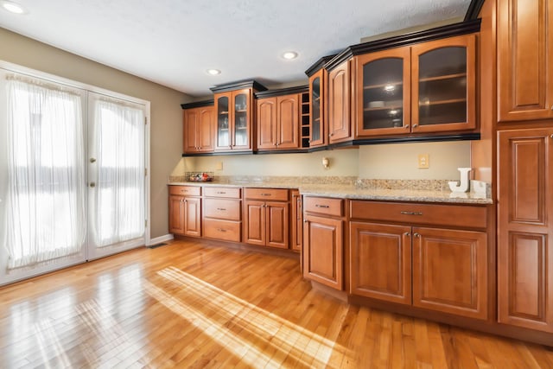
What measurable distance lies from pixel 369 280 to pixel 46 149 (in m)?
3.41

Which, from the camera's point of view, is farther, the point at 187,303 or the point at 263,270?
the point at 263,270

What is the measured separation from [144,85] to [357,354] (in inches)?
162

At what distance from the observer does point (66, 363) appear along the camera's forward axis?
55.7 inches

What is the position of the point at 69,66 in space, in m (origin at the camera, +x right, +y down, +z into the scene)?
(-2.35, -1.34, 2.87)

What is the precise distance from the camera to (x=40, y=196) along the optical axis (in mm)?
2619

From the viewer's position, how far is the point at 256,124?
12.3ft

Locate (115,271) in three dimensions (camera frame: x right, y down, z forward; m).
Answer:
(-1.77, 0.96, 2.77)

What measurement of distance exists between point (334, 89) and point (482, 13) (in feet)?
4.04

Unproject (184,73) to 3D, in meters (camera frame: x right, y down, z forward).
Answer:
(-1.27, -1.53, 3.48)

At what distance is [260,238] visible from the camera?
3.42m

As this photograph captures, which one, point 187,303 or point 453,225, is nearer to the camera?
point 453,225

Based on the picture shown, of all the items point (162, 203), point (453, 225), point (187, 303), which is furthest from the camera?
point (162, 203)

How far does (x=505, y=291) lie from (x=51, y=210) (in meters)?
4.04

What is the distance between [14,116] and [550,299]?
4.48 meters

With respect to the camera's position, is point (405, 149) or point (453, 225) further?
point (405, 149)

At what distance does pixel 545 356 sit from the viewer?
149 centimetres

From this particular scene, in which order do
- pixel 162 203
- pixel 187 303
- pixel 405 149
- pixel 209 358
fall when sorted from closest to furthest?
1. pixel 209 358
2. pixel 187 303
3. pixel 405 149
4. pixel 162 203

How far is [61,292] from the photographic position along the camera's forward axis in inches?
89.9

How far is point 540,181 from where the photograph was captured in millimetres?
1537

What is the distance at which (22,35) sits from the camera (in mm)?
2496

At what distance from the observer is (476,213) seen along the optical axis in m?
1.68

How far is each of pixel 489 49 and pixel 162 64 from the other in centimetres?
329
